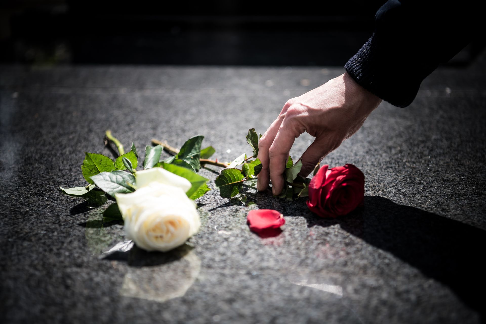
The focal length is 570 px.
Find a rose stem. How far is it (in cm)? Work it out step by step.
Location: (177, 151)
Endpoints: (152, 141), (226, 167)
Span in pixels = sqrt((226 - 152)**2 + (167 - 141)**2) = 78 px
True span ~ 11.7 cm
Distance = focal length * true span / span in pixels = 570 * 11.7 / 78 = 85.5 cm
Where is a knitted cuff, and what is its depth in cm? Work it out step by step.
Location: (383, 73)
Endpoints: (357, 53), (413, 98)
Span in pixels = sqrt((413 - 357)**2 + (98 - 53)**2) = 72 px
True span ~ 8.2 cm
Distance = focal length * true span / span in pixels = 570 * 8.2 / 72 = 64.9 cm
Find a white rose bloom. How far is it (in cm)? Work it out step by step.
Location: (158, 216)
Endpoints: (118, 207), (200, 226)
Span in pixels = sqrt((200 - 118)**2 + (226 - 207)**2) = 84 px
True span ~ 8.3 cm
Distance = focal length * true span / span in pixels = 570 * 8.3 / 84 = 56.3 cm
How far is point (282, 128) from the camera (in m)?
0.66
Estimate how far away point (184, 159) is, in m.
0.72
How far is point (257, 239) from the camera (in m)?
0.63
